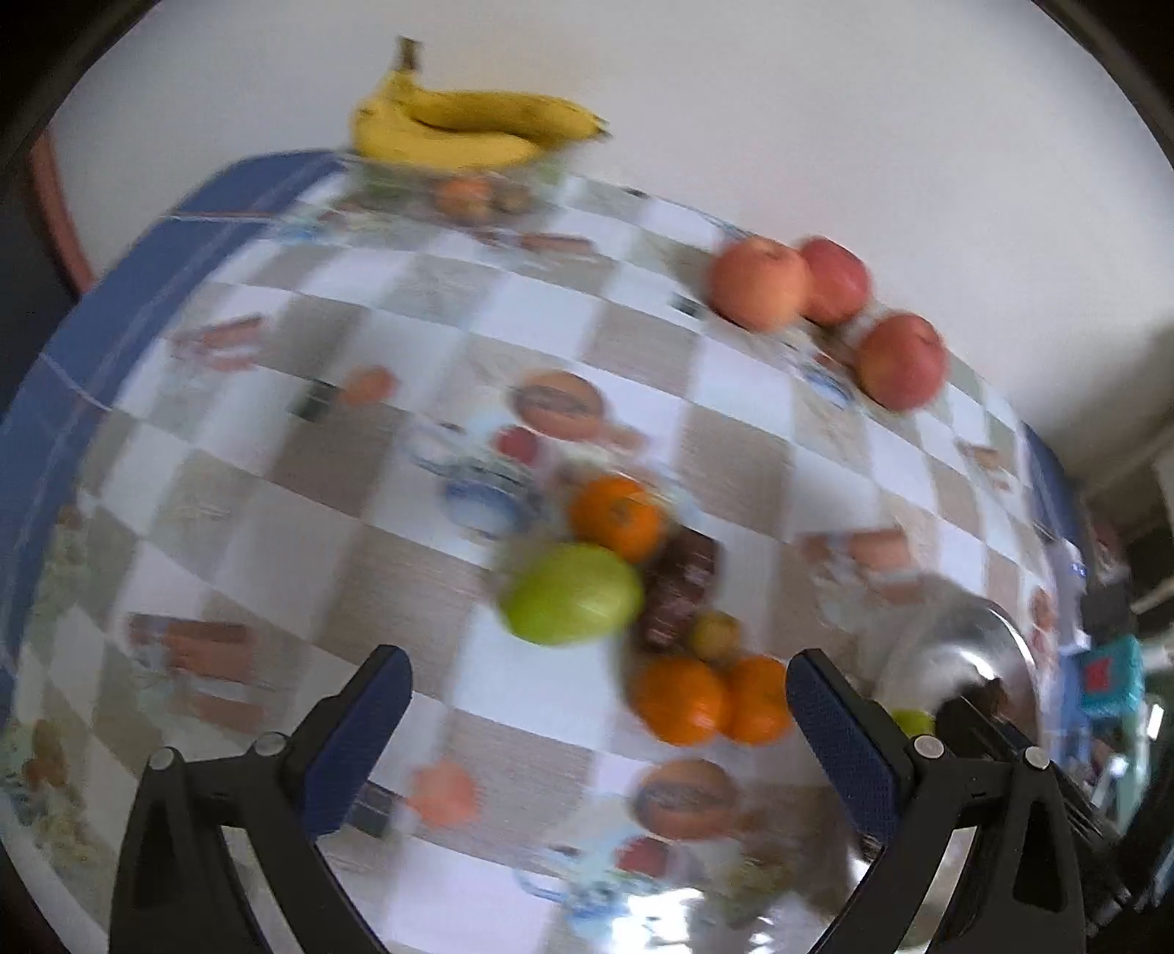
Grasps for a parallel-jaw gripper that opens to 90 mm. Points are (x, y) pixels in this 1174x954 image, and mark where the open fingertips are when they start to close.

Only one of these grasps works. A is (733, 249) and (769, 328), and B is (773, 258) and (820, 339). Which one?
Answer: A

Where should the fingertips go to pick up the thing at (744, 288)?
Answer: [[701, 254], [811, 319]]

